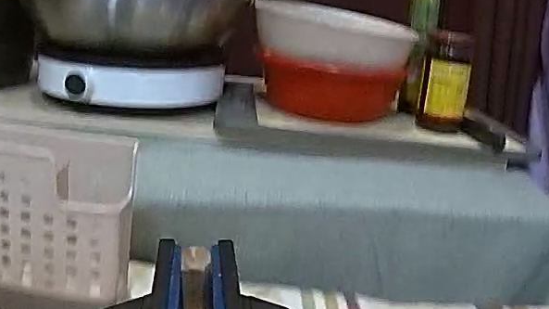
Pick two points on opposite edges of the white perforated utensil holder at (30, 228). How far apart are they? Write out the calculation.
Real span ≈ 14.8 cm
Opposite edges: (18, 295), (30, 123)
Span in the image = sqrt((30 - 18)^2 + (295 - 123)^2) = 172 px
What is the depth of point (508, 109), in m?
0.89
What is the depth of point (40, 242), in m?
0.43
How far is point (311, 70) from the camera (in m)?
0.67
